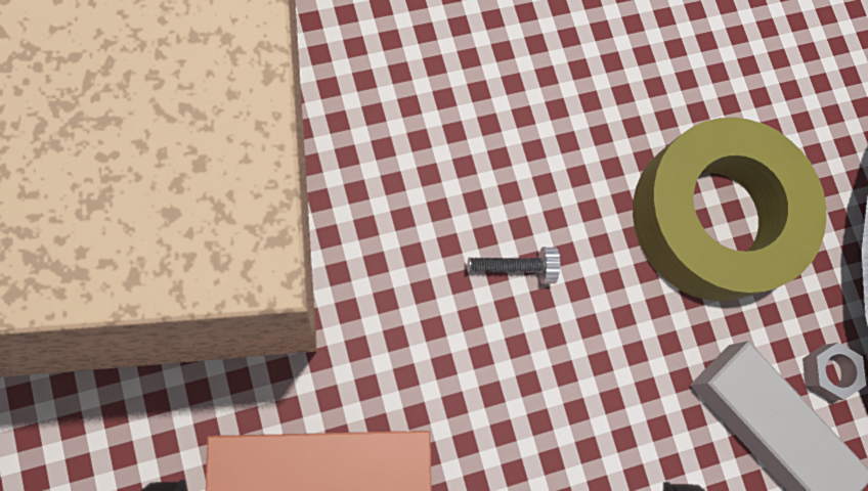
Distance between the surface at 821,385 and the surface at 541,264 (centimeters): 9.8
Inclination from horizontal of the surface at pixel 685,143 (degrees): 0
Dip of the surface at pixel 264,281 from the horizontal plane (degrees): 0
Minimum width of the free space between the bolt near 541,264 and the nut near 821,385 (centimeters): 8.8
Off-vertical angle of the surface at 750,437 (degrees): 1
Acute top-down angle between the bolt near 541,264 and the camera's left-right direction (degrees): 1
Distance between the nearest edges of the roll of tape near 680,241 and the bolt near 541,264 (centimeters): 3.1
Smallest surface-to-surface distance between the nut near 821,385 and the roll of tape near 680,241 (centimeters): 2.6
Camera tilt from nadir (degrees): 14
